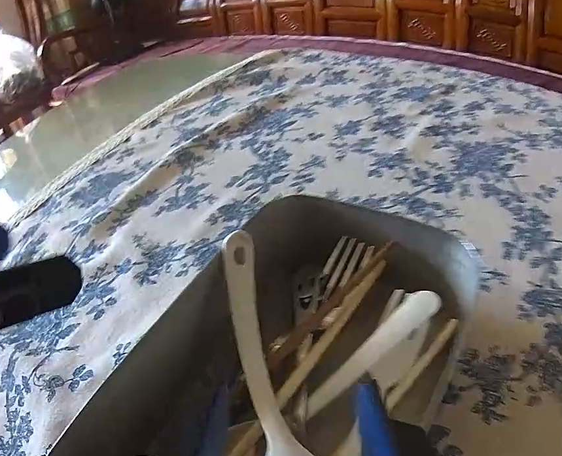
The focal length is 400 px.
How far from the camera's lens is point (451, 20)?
1045mm

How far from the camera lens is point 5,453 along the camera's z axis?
17.4 cm

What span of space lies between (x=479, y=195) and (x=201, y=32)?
1595 millimetres

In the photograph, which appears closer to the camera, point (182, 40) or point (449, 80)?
point (449, 80)

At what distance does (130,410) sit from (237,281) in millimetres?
81

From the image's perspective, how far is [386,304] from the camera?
208 millimetres

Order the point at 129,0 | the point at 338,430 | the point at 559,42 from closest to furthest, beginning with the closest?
the point at 338,430, the point at 559,42, the point at 129,0

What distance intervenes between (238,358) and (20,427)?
14.9cm

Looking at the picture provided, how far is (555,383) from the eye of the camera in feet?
0.551

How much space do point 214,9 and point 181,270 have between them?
5.115 ft

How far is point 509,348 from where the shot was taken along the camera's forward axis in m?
0.191

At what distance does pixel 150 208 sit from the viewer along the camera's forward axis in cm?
34.7

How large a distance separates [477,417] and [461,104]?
39.6 centimetres

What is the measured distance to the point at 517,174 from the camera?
321mm

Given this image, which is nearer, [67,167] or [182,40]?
[67,167]

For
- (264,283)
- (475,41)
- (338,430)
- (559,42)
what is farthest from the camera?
(475,41)

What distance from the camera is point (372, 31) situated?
120.2 cm

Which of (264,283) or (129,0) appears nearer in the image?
(264,283)

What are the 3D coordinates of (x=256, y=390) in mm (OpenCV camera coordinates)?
(-11, 71, 165)

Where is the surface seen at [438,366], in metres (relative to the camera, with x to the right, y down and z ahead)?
(0.082, 0.070, 0.188)

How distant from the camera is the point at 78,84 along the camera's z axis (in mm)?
1309

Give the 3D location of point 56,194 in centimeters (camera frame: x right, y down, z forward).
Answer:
(-25.4, -4.7, 40.8)

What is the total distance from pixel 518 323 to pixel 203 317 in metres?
0.179
